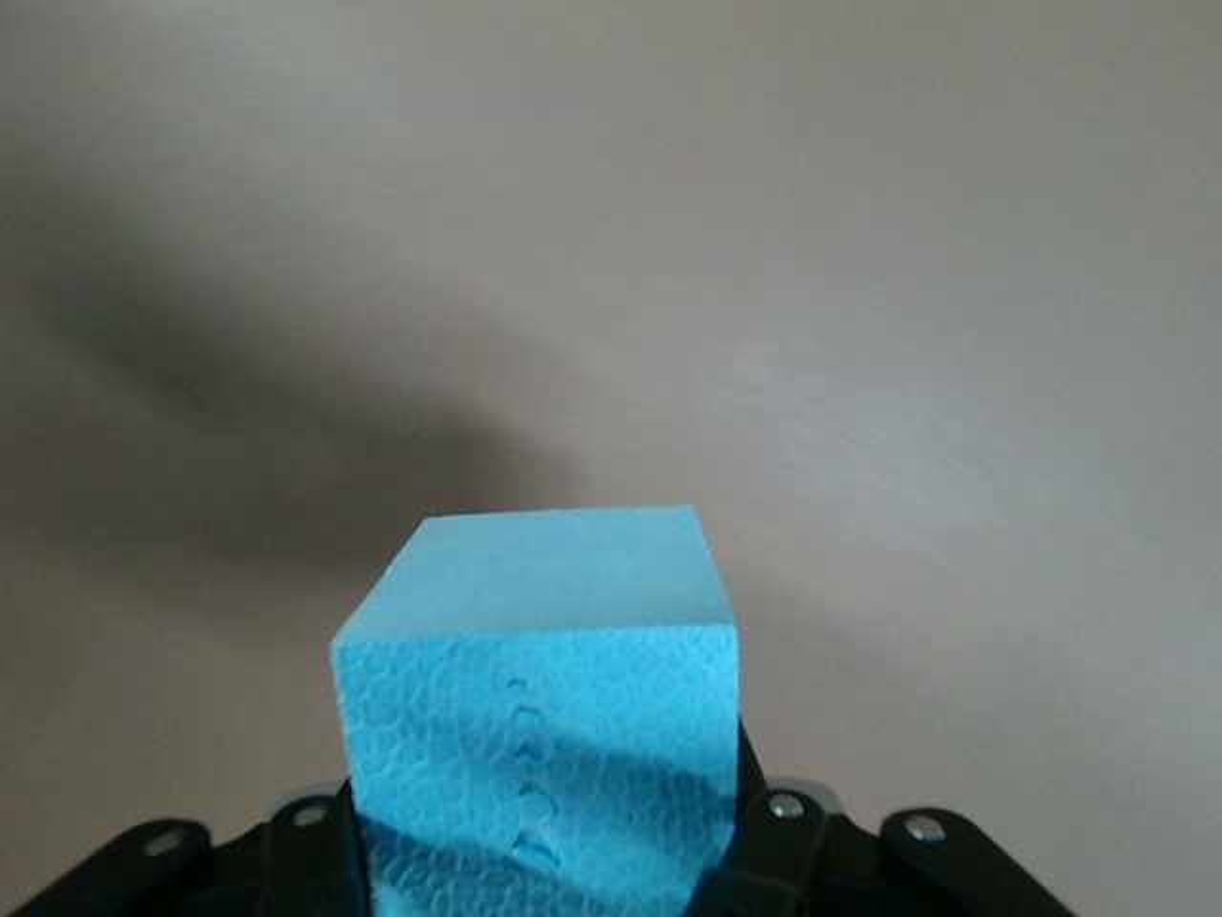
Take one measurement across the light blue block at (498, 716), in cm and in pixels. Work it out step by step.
Real span ~ 5.8 cm
Opposite edges: (342, 722), (735, 709)
Span in the image = sqrt((735 - 342)**2 + (722 - 709)**2) = 393 px
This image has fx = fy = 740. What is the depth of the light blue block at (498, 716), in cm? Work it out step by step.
Depth = focal length * real span / span in the image = 740 * 5.8 / 393 = 10.9 cm
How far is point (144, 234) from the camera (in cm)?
24.7
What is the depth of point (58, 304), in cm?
24.9
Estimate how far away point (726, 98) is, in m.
0.25
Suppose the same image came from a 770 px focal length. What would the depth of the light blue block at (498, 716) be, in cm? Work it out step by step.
Depth = focal length * real span / span in the image = 770 * 5.8 / 393 = 11.4 cm
